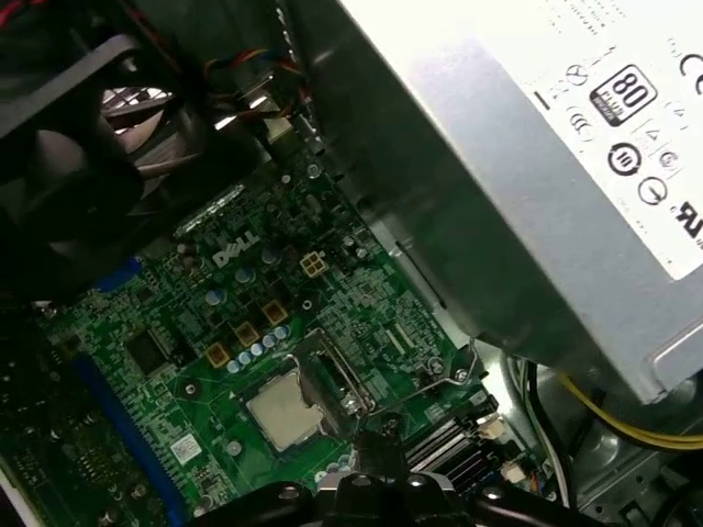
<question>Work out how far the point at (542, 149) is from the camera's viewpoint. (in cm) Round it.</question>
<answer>The point at (542, 149) sits about 9 centimeters away.</answer>
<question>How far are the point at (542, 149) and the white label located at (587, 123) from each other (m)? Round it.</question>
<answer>About 0.01 meters, straight-line.</answer>
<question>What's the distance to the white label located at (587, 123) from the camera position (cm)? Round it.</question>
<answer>9 centimeters or so.</answer>
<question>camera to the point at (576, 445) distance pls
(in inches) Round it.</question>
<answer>Roughly 9 inches.</answer>
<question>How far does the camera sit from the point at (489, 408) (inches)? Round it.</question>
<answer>The camera is 8 inches from the point at (489, 408).</answer>
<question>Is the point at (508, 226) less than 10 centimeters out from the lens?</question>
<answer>yes</answer>
